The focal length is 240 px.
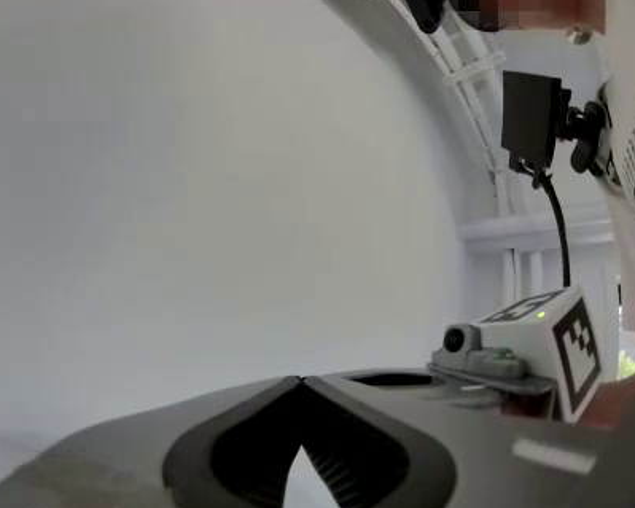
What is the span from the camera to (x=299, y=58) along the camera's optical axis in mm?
856

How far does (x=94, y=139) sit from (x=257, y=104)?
50.1 cm

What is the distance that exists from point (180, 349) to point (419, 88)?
2.350m

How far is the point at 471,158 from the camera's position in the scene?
7.451 ft

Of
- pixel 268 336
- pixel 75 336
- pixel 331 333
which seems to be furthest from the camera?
pixel 331 333

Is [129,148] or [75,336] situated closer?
[75,336]

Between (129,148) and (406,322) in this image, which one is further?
(406,322)

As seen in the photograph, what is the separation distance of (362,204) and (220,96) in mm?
677

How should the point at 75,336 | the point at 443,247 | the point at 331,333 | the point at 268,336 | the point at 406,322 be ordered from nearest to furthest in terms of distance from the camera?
the point at 75,336, the point at 268,336, the point at 331,333, the point at 406,322, the point at 443,247

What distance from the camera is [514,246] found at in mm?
1694

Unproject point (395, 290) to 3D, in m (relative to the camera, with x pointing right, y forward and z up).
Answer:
(0.374, 1.131, -0.175)

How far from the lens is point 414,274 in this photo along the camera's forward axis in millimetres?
1276

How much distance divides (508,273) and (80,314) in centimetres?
249.2

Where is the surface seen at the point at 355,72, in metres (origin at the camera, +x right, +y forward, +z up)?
(0.225, 1.117, 0.978)

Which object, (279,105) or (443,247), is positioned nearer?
(279,105)

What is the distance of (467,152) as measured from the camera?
2278 millimetres

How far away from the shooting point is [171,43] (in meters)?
0.508

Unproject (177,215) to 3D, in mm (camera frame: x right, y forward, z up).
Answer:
(-342, 526, 94)

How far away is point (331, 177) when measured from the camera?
901 millimetres

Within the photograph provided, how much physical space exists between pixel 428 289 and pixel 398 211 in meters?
0.529

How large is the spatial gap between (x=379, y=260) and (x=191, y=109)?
0.912m

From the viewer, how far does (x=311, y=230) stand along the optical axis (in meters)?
0.808

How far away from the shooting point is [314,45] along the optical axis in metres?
0.926
